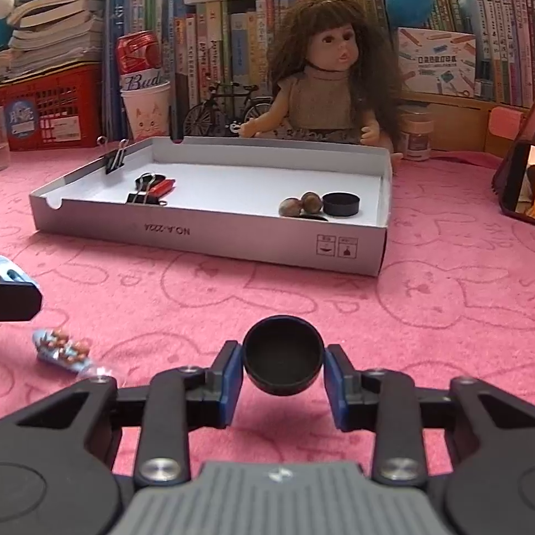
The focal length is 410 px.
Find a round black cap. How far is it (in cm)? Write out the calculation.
Position in the image: (283, 363)
Opposite edges: (283, 315), (283, 396)
Size in pixels = 396 − 315 = 81 px
Real size ≈ 3.0 cm
Depth = focal length × real size / size in pixels = 410 × 3.0 / 81 = 15.2 cm
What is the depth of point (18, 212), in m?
0.375
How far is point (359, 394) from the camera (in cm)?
10.0
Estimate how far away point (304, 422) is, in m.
0.165
